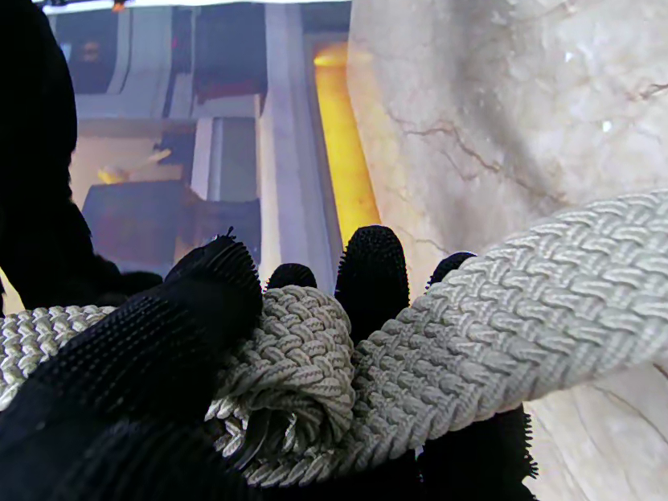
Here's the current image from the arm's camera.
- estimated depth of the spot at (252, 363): 87 mm.
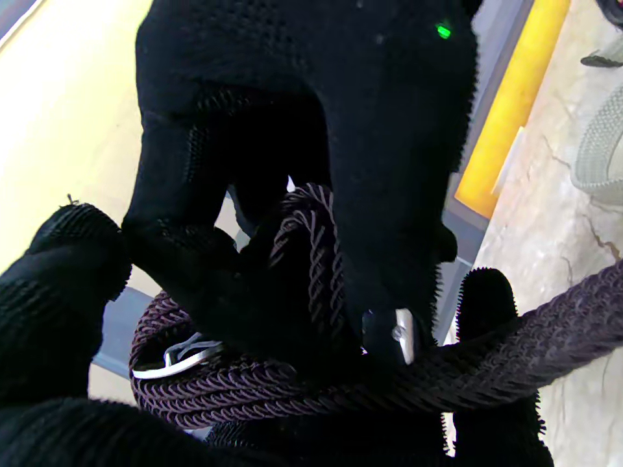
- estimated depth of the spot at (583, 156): 309 mm.
